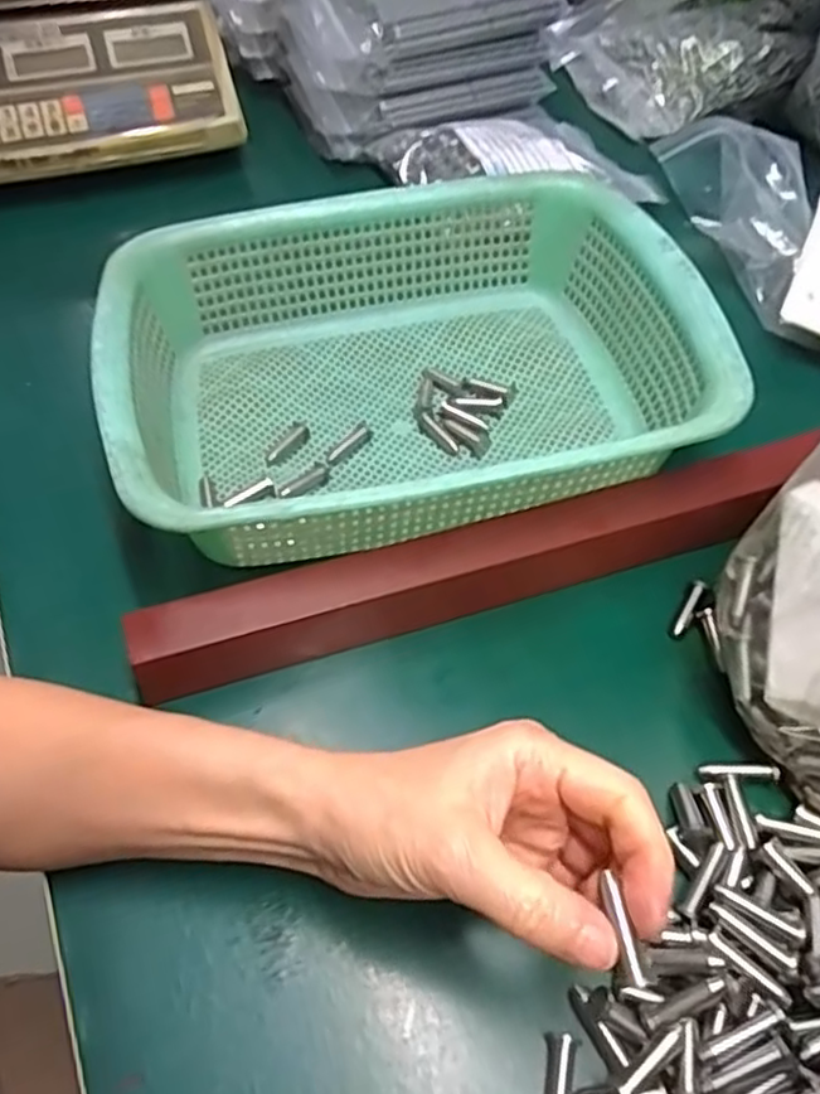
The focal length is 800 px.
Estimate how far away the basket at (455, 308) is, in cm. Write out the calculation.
Opposite edges: (95, 419), (718, 307)
Physical size ≈ 34.1 cm
Apparent size = √((718 - 95)² + (419 - 307)²) = 633 px
Depth = focal length × physical size / apparent size = 800 × 34.1 / 633 = 43.1 cm
